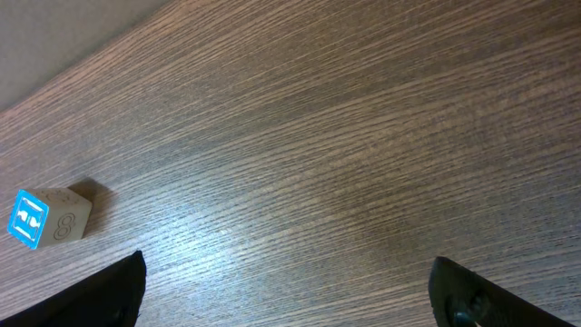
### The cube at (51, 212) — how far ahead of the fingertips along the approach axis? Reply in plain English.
Depth-wise, along the approach, the cube at (51, 212) lies in front of the fingers by 3.1 in.

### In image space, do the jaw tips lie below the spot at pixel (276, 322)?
No.

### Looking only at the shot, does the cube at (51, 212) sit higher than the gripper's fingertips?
Yes.

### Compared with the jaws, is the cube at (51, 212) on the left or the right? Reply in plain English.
For alignment with the cube at (51, 212), the direction of travel is left.

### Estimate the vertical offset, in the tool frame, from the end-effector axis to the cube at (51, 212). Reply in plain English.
The up/down offset of the cube at (51, 212) from the tool axis, in the end effector's frame, is 1.3 in down.

